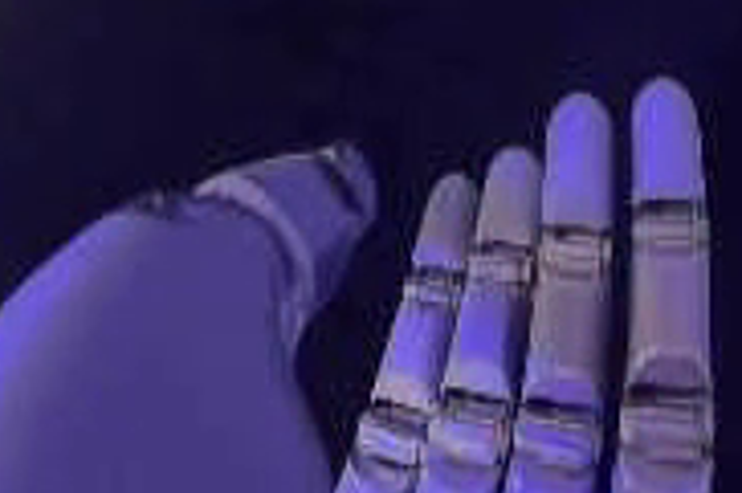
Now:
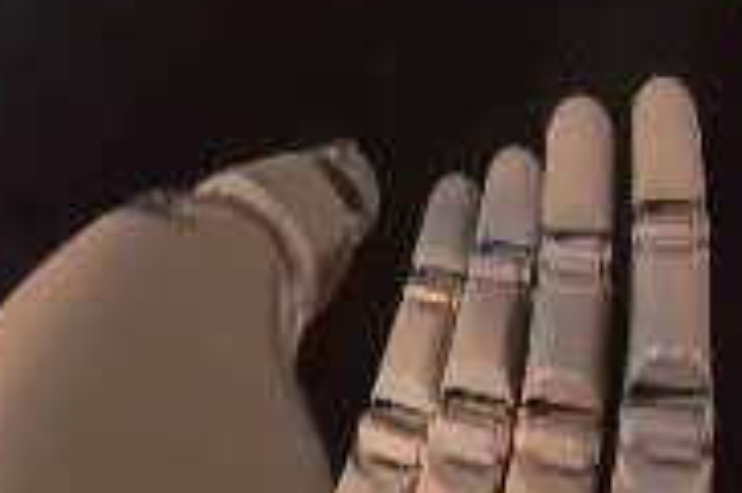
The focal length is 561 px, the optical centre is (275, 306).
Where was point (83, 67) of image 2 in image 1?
[115, 109]
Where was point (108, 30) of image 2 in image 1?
[140, 73]
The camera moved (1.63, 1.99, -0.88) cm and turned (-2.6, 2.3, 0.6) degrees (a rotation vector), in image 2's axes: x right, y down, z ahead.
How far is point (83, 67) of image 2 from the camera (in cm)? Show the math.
Same point in image 1: (115, 109)
Lens distortion: too large to triangulate
Depth ≈ 84.2 cm
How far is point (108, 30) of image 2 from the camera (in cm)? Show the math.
Same point in image 1: (140, 73)
Lens distortion: too large to triangulate
Depth ≈ 83.4 cm
